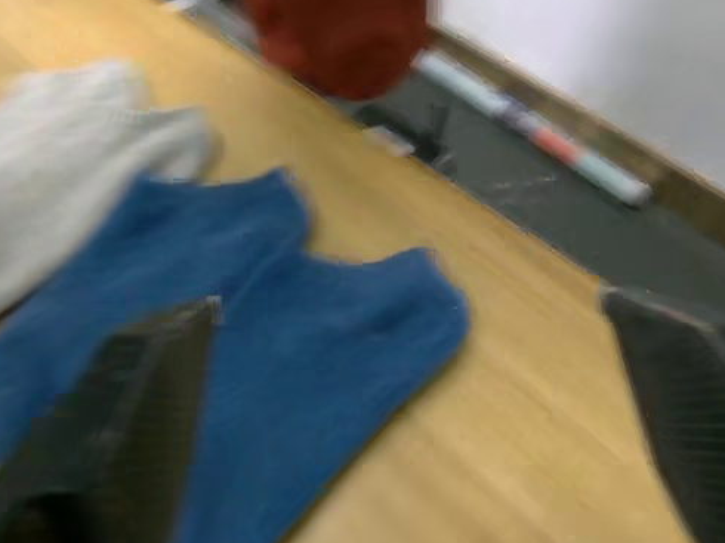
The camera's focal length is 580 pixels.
What is the direct line distance between the spot at pixel (332, 170) and the spot at pixel (511, 420)?
Options: 0.50 meters | 0.89 meters | 0.15 meters | 0.28 meters
-> 0.15 meters
what is distance of the spot at pixel (360, 443) to the camera
Options: 0.52 meters | 0.21 meters | 0.33 meters | 0.81 meters
-> 0.21 meters
Please tell me whether the spot at pixel (502, 268) or the spot at pixel (104, 130) is farther from the camera.
Options: the spot at pixel (502, 268) | the spot at pixel (104, 130)
-> the spot at pixel (104, 130)
Between the spot at pixel (511, 420) and the spot at pixel (332, 170), how much farther out is the latter?
Options: 0.04 meters | 0.08 meters
-> 0.08 meters
